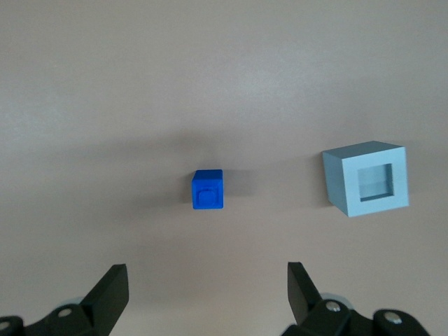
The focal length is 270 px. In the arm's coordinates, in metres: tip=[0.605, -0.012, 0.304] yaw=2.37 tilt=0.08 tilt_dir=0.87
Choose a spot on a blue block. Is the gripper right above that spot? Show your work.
Blue block: pixel (366, 174)
Where the gripper would land: (221, 163)
Gap right in the image ≈ 0.214 m
Gap up in the image ≈ -0.009 m
Image right, in the arm's axes = (cos(yaw), sin(yaw)) = (cos(2.37), sin(2.37)) = (-0.717, 0.697)
Image up, in the arm's axes = (-sin(yaw), cos(yaw)) = (-0.697, -0.717)
Move = gap right × image right + gap up × image up = 0.214 × (-0.717, 0.697) + (-0.009) × (-0.697, -0.717) = (-0.147, 0.156) m
New position = tip + move = (0.605, -0.012) + (-0.147, 0.156) = (0.458, 0.144) m
Distance to move = √((-0.147)² + 0.156²) = 0.214 m
Lined up (within 0.02 m)? 0.214 ≥ 0.02, so no
